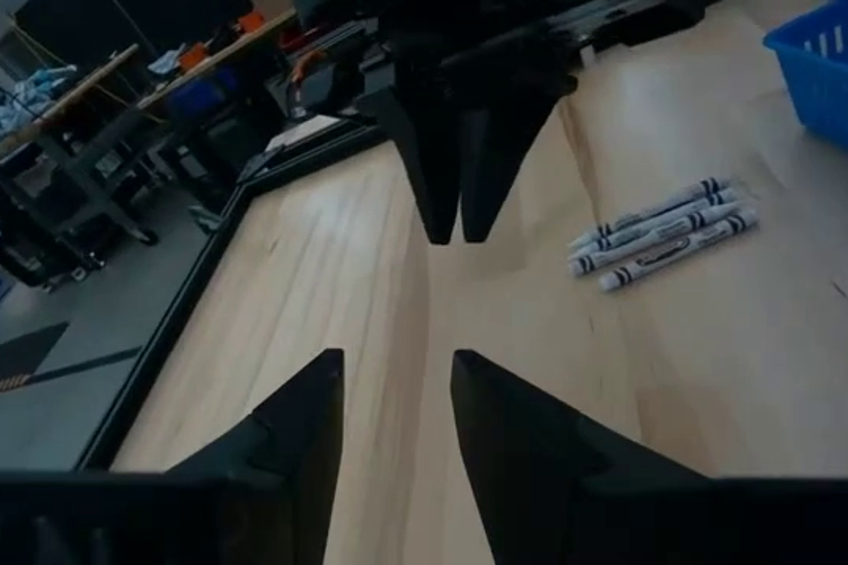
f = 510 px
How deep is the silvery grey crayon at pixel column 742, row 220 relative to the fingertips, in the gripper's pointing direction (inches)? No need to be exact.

6 in

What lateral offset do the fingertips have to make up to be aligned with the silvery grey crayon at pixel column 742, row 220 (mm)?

right: 190 mm

